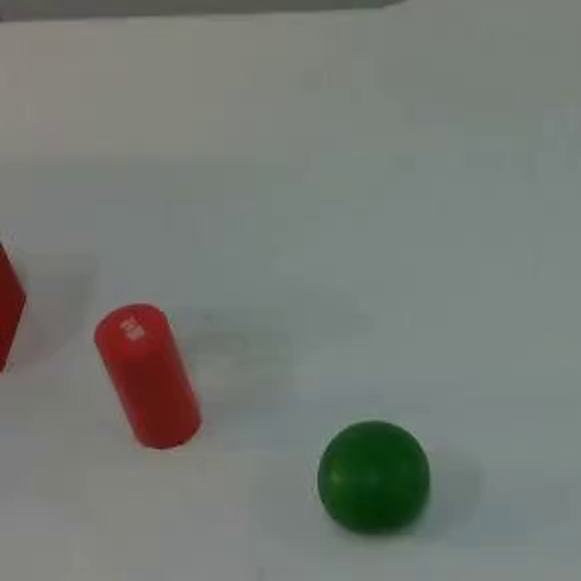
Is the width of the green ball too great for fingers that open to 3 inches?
no
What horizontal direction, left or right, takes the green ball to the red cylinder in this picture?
left
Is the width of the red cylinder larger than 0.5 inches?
yes
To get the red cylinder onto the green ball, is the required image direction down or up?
down
